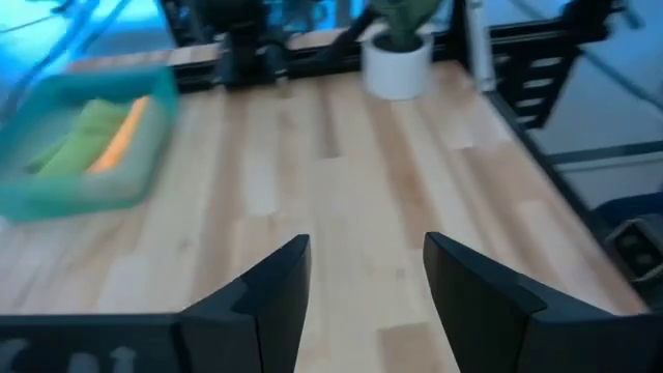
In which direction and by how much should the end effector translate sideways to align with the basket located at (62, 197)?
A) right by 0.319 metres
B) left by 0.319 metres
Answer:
B
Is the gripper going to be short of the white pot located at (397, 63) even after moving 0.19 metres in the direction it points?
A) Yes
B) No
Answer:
A
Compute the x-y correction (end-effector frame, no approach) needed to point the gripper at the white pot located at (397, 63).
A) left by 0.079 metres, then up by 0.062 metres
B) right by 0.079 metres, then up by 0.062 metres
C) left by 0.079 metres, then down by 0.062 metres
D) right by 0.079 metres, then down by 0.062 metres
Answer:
B
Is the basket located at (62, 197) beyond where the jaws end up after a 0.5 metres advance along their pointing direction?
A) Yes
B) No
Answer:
B
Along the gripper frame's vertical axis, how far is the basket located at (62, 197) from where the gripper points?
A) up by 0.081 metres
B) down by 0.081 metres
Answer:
B
